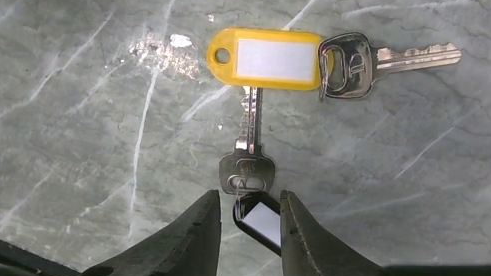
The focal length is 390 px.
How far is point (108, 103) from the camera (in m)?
0.17
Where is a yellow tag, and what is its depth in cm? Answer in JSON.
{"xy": [256, 58], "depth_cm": 15.2}
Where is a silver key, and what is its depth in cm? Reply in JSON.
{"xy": [349, 78], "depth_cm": 15.3}
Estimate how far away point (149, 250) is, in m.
0.09
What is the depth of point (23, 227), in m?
0.20
